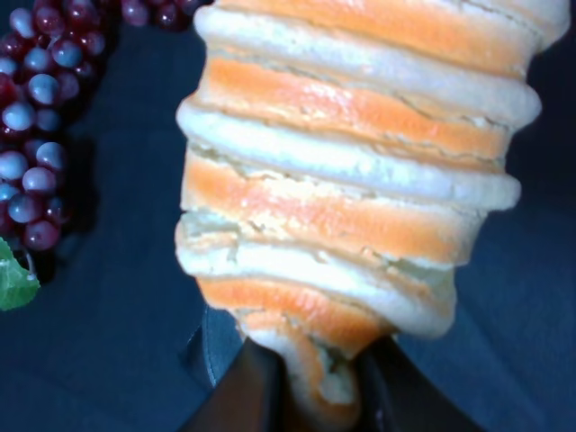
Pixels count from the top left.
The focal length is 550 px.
Operator: Checking: how far is pixel 496,217 from pixel 125,72?
[A] 0.647 m [B] 0.408 m [C] 0.257 m [D] 1.025 m
Robot: [C] 0.257 m
Operator: Checking: how far is pixel 167,384 from pixel 557,335?
[A] 0.220 m [B] 0.417 m [C] 0.790 m
Robot: [A] 0.220 m
Operator: Checking: how far is pixel 201,309 from pixel 34,380?
[A] 0.126 m [B] 0.264 m
Robot: [A] 0.126 m
Operator: checking depth order, pixel 34,380 or pixel 496,217 nearer the camera?
[A] pixel 34,380 [B] pixel 496,217
Robot: [B] pixel 496,217
Operator: Tell me the distance between the camera and pixel 105,52.
[A] 0.688 m [B] 0.384 m
Robot: [B] 0.384 m
Operator: Quick one: depth of pixel 125,72?
[A] 0.753 m [B] 0.378 m
Robot: [B] 0.378 m
